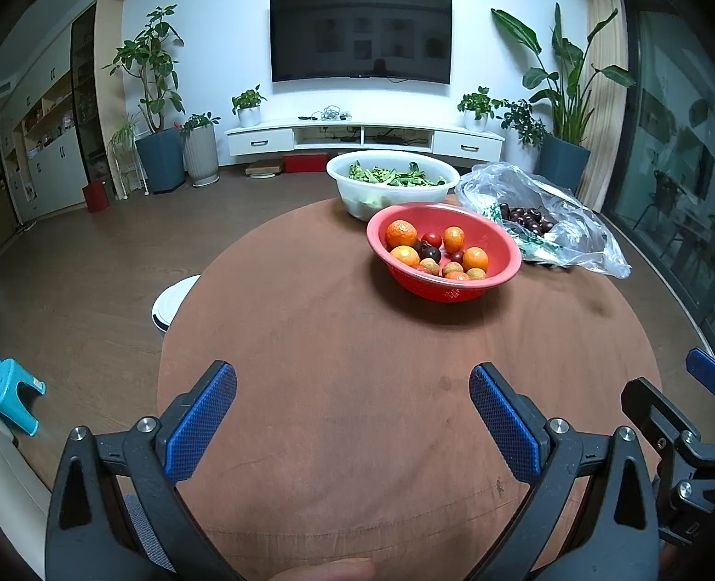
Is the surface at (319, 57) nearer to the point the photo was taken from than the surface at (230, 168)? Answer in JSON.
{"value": true}
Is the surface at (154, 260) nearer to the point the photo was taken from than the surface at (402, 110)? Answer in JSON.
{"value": true}
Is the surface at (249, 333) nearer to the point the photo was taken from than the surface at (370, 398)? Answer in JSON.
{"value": false}
